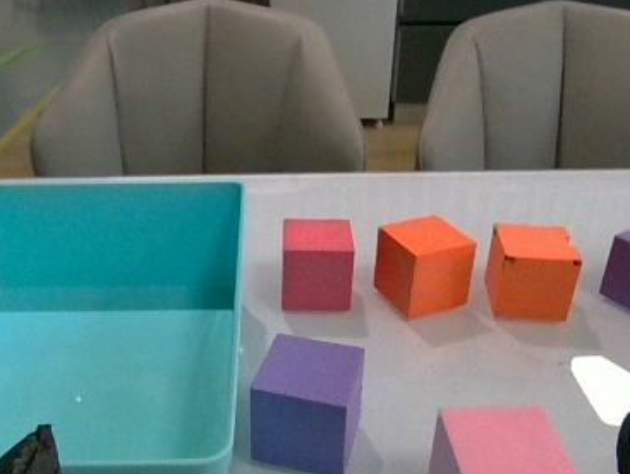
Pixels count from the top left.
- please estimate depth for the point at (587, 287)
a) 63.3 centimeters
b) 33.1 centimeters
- a)
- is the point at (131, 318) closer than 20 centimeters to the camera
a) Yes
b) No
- b)
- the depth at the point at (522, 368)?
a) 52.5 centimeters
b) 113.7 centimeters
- a)
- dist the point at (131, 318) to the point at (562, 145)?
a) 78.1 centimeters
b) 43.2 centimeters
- a)
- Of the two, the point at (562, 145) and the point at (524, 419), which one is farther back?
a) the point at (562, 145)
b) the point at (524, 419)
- a)
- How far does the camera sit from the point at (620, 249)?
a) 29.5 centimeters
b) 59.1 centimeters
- b)
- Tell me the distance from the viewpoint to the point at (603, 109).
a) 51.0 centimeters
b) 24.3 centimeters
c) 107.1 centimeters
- c)
